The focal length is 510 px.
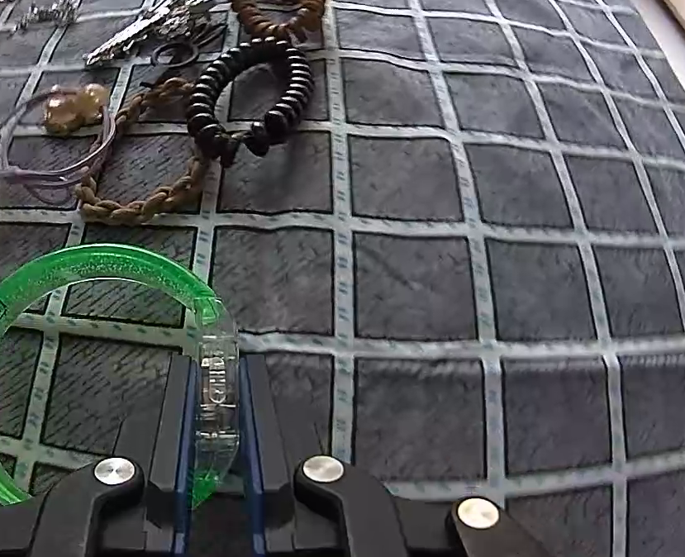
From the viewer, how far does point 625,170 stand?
0.184m

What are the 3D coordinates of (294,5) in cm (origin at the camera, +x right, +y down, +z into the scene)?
(-1.7, -12.5, 21.0)

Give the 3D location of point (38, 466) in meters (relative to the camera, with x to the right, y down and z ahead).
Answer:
(-0.079, 0.054, 0.114)

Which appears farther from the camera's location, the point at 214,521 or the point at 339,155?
the point at 339,155

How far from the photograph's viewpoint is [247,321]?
141 millimetres

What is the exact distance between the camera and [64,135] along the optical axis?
0.165m

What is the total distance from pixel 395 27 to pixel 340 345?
0.148m

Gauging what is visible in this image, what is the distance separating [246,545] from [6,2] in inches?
11.43

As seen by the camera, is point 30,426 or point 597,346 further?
point 597,346

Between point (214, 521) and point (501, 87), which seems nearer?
point (214, 521)

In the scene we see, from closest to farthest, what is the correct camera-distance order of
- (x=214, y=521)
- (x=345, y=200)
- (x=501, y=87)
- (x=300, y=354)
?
(x=214, y=521)
(x=300, y=354)
(x=345, y=200)
(x=501, y=87)

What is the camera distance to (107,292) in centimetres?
13.9

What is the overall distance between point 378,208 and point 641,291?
0.101 m

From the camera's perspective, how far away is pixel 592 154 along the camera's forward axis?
0.607 feet

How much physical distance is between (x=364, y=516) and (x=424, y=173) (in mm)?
125

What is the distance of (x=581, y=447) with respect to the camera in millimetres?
134

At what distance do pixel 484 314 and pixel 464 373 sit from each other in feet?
0.064

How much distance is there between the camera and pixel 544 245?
0.535 ft

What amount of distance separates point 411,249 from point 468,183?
34 millimetres

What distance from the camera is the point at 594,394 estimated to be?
142mm

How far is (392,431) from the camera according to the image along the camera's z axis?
0.132 metres

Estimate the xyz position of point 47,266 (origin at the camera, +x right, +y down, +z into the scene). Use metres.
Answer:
(-0.077, -0.002, 0.118)

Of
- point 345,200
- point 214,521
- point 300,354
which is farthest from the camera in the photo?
point 345,200
